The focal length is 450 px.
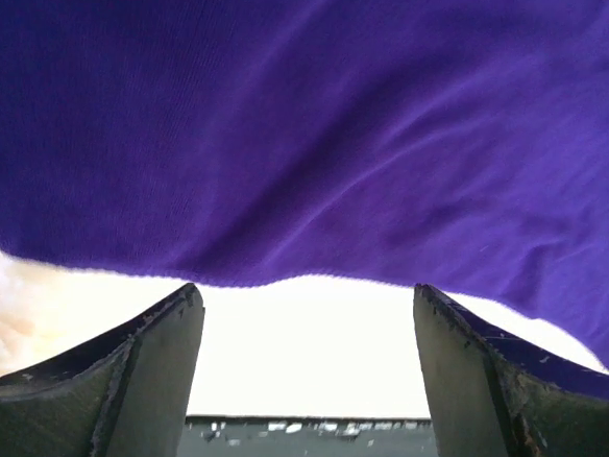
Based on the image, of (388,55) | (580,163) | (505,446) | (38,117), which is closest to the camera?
(505,446)

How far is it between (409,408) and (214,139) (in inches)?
11.64

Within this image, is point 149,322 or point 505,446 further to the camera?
point 149,322

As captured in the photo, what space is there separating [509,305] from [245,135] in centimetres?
24.3

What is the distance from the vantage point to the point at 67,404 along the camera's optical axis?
65 millimetres

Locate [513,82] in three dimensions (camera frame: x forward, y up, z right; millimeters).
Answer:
(212, 69, 99)

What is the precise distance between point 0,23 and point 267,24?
8.2cm

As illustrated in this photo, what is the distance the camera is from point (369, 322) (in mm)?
285

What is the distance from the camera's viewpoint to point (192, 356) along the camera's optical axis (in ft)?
0.439

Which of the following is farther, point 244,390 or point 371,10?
point 244,390

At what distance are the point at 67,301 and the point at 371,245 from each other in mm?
150

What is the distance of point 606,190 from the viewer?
11.32 inches

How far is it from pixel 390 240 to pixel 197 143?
12.0 centimetres

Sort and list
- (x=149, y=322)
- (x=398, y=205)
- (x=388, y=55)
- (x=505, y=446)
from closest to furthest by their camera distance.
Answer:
(x=505, y=446) < (x=149, y=322) < (x=388, y=55) < (x=398, y=205)

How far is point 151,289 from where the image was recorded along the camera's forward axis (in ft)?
0.689

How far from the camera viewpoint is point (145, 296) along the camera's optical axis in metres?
0.211

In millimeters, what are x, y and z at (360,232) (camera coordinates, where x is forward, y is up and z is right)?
(235, -2, 29)

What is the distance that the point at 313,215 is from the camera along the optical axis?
0.216 m

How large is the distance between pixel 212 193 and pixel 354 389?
0.201 metres

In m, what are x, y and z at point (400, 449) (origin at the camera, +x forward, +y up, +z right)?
(0.407, -0.202, 0.088)

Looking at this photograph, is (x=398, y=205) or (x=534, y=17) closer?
(x=534, y=17)

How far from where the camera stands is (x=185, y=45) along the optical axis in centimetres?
15.5

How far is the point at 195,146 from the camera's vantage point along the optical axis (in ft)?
0.582
